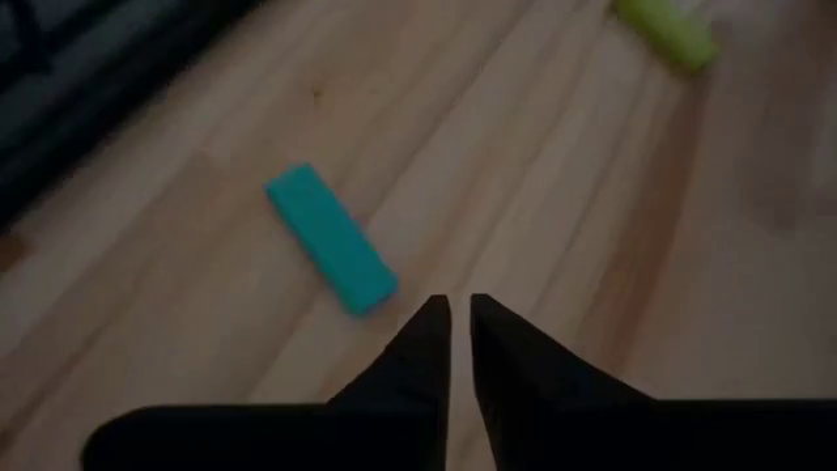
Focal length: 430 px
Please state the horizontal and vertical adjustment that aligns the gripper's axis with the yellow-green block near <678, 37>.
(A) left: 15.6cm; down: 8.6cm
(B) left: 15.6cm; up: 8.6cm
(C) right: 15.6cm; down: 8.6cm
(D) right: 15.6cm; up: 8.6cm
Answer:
D
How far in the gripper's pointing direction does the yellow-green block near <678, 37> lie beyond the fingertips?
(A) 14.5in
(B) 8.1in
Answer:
B
